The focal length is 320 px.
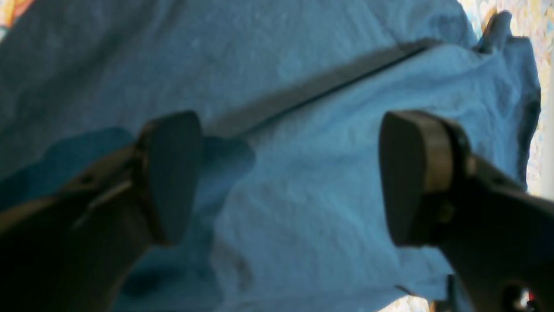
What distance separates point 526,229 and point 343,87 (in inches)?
7.82

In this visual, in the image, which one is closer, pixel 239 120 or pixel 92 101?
pixel 92 101

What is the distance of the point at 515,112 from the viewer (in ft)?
1.588

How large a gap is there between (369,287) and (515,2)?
1.903 ft

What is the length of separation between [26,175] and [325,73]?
0.187m

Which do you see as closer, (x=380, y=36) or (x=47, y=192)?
(x=47, y=192)

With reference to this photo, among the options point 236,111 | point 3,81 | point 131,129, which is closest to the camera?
point 3,81

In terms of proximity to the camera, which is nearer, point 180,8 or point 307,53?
point 180,8

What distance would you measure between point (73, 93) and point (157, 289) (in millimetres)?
102

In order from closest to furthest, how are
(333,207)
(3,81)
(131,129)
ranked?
(3,81) < (131,129) < (333,207)

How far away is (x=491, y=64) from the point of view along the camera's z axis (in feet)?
1.345

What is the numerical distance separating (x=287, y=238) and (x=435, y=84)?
235mm

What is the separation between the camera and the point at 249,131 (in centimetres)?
19.8

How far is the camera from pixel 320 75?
237 millimetres

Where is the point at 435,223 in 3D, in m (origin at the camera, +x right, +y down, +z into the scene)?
(0.041, 0.017, 0.080)

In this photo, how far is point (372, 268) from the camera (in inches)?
10.70

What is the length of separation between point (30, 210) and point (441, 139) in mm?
89

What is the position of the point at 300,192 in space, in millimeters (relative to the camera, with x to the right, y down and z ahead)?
(17, 25, 222)

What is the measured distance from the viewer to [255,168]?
0.654 ft

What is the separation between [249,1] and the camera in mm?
198

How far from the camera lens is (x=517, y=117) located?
0.487 m

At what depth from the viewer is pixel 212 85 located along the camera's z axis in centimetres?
18.6

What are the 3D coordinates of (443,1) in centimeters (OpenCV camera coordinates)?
(18.3, -17.0, 33.3)
